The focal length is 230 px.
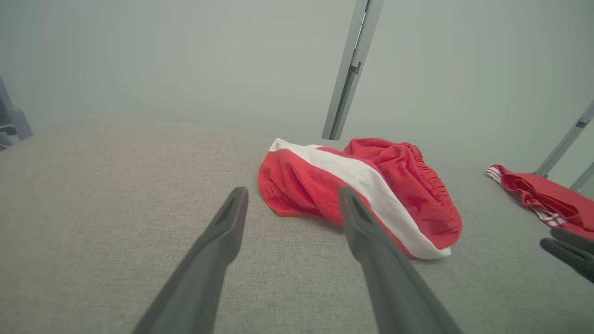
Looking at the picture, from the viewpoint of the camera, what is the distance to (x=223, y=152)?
13.65 inches

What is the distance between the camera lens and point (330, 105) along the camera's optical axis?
28.98 inches

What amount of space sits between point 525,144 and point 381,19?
2.653 feet

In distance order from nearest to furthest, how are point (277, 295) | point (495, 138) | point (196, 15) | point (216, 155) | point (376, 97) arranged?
point (277, 295)
point (216, 155)
point (196, 15)
point (376, 97)
point (495, 138)

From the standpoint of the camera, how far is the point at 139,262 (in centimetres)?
18.3

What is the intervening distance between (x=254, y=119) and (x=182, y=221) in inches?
22.00

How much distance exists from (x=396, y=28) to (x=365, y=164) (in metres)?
0.595

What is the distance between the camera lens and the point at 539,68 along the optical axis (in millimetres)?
714

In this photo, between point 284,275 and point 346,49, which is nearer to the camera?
point 284,275

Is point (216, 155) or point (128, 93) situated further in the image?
point (128, 93)

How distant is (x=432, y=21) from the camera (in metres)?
0.621

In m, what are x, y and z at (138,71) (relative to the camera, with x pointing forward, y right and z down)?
(0.619, -0.435, -0.298)

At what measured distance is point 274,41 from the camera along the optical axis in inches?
24.13

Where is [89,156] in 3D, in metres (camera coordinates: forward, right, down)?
(0.288, -0.267, -0.029)

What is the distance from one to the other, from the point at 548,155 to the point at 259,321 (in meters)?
1.366

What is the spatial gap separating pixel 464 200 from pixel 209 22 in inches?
27.08

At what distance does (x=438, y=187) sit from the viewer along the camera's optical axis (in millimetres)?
249

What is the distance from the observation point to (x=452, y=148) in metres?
0.870

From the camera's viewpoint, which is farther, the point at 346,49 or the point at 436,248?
the point at 346,49

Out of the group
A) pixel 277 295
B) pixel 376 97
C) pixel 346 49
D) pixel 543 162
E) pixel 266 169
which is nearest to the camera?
pixel 277 295

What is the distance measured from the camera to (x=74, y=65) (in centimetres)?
59.1

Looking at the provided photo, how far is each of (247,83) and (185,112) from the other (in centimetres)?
21.3

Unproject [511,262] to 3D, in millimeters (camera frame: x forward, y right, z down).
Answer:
(254, 250, 98)
